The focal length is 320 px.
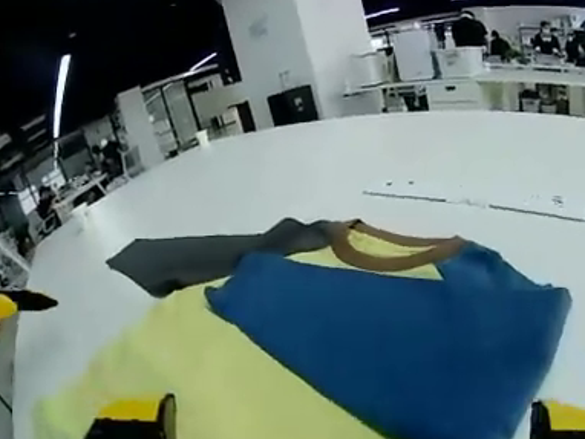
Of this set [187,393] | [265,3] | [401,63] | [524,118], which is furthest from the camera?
[265,3]

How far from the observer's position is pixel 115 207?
1.02 m

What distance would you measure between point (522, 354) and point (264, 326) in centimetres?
19.2

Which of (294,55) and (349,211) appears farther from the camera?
(294,55)

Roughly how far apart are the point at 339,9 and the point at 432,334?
321.2 centimetres

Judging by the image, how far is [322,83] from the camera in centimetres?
260.3

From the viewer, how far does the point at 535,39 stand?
3.56 meters

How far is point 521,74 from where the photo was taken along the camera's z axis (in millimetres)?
1894

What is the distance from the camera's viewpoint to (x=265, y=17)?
8.424ft

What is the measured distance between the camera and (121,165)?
4710 mm

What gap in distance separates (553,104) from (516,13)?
2.53 m

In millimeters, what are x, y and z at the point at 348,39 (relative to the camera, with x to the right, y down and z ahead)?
(459, -1750, 2725)

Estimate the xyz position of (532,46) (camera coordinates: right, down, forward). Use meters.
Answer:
(3.698, -3.025, 3.646)

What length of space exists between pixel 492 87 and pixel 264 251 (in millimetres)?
2453

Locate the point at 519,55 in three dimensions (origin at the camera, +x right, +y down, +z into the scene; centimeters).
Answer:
(334.4, -270.9, 363.0)

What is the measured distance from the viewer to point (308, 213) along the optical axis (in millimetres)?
441

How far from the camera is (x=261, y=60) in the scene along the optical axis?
9.283 ft

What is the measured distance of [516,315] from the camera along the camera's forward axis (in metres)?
0.17

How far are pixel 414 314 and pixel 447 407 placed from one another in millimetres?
83

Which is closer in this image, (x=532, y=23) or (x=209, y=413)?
(x=209, y=413)

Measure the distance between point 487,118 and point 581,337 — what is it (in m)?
0.72

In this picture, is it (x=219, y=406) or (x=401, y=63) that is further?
(x=401, y=63)

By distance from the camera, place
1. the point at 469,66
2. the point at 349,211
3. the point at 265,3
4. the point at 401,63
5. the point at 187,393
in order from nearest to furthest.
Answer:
the point at 187,393 → the point at 349,211 → the point at 469,66 → the point at 401,63 → the point at 265,3
